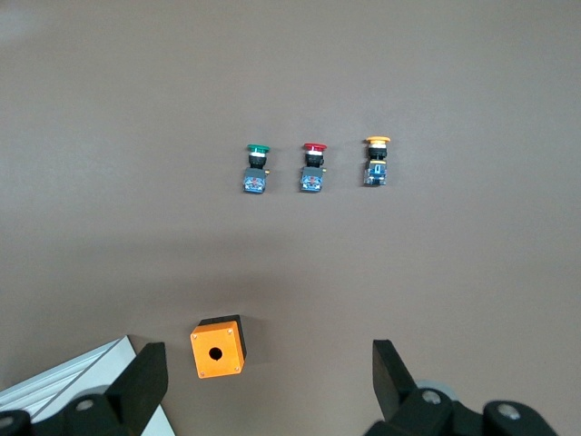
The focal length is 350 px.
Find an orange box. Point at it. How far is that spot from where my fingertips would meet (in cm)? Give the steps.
Where the fingertips would meet: pixel (269, 347), depth ≈ 16.4 cm
Orange box: pixel (219, 345), depth ≈ 57.1 cm
Ahead = object depth - fingertip depth = 57.1 - 16.4 = 40.7 cm
Right of the fingertips ≈ -10.9 cm
Down from the fingertips ≈ 14.6 cm
Total distance = √(ahead² + right² + down²) = √(40.7² + (-10.9)² + 14.6²) = 44.6 cm
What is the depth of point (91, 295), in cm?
63.4
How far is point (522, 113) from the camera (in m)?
0.579
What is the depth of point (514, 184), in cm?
59.1
